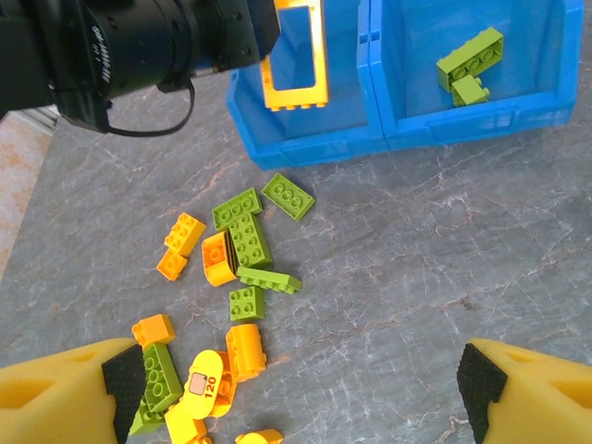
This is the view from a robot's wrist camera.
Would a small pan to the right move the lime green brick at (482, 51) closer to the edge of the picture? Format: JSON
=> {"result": "no"}
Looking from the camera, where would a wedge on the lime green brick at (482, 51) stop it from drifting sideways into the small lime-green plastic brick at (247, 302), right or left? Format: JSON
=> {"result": "left"}
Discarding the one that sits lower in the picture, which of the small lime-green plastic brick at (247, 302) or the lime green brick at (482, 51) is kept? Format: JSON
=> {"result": "the lime green brick"}
